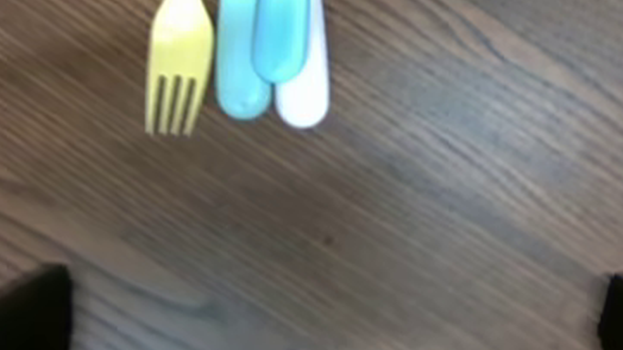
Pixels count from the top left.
Input: How far would the fingers have to move in a straight line to touch the spoon at 306,92?
Output: 13.6 centimeters
Input: How far would my fingertips travel in a straight line to get to the yellow fork at 183,38?
Output: 15.7 centimeters
